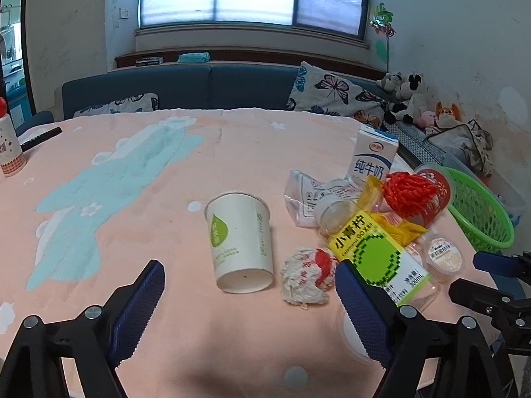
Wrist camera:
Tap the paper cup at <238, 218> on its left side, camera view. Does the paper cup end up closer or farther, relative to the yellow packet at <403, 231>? Closer.
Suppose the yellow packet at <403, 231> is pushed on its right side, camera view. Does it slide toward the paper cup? Yes.
